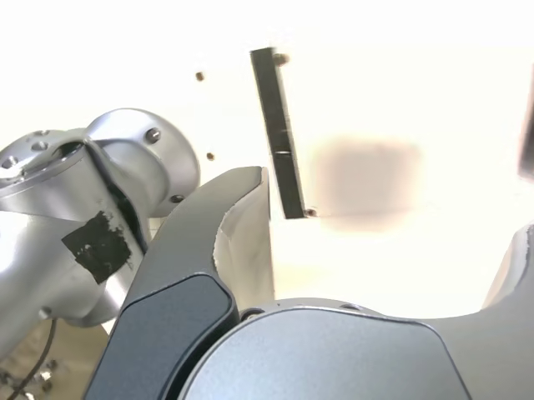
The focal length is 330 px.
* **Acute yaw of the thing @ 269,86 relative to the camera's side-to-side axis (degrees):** 79
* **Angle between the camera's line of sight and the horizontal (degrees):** 56
